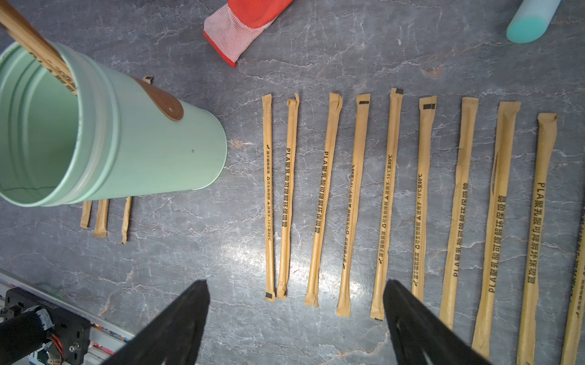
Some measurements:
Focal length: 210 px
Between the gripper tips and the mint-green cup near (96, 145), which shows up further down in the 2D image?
the gripper tips
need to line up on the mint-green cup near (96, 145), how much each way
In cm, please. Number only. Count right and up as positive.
-12.7, +4.7
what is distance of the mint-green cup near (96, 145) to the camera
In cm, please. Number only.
13.0
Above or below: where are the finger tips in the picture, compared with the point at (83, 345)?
above
